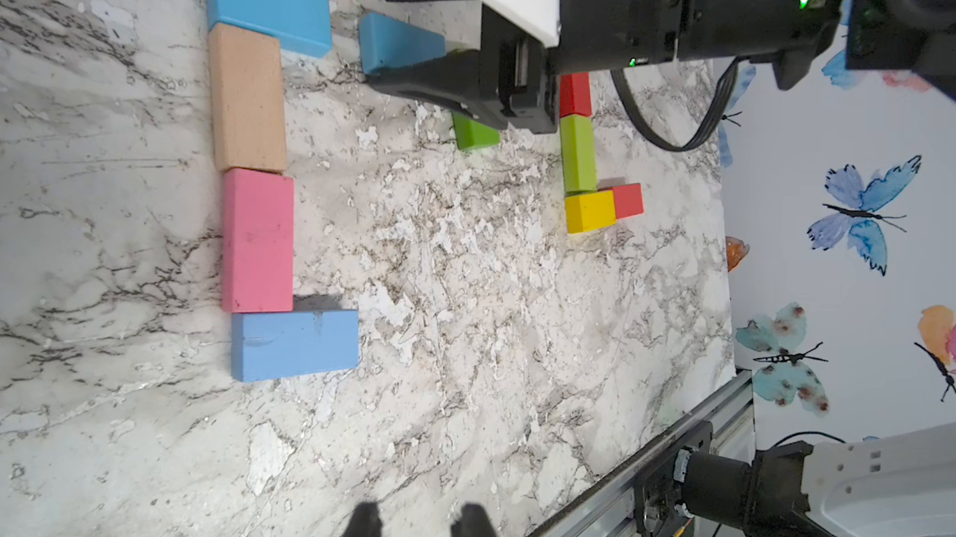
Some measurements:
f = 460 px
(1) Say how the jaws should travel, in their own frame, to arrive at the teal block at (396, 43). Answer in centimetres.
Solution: Left 1.0 centimetres, up 7.5 centimetres, forward 22.9 centimetres
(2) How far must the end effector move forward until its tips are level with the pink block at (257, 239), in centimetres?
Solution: 12.6 centimetres
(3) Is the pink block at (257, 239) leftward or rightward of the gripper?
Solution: Left
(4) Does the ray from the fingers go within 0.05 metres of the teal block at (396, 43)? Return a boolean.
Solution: False
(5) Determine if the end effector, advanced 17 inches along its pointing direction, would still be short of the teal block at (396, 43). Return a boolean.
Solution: False
